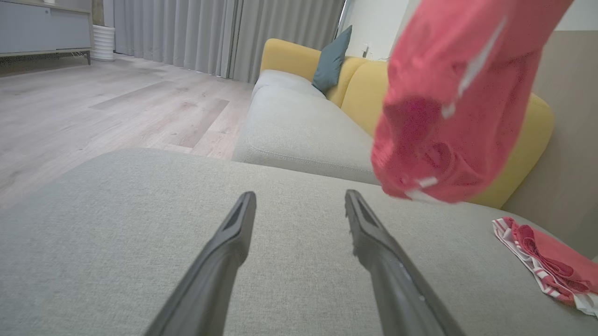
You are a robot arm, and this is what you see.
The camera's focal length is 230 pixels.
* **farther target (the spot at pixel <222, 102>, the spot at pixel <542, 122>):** The spot at pixel <222, 102>
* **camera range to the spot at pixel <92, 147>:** 1.002 m
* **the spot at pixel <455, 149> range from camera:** 0.152 m
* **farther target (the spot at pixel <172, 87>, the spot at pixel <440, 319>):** The spot at pixel <172, 87>
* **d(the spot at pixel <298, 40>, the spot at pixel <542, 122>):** 3.324 m
